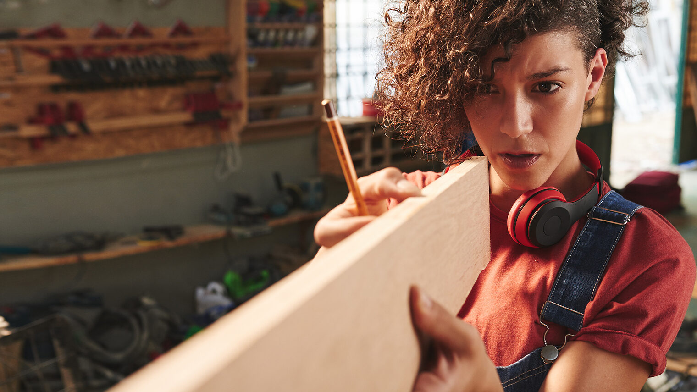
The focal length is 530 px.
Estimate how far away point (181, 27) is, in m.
4.055
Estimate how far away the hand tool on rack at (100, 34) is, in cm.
361.3
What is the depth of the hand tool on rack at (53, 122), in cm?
351.0
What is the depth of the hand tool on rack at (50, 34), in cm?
341.8
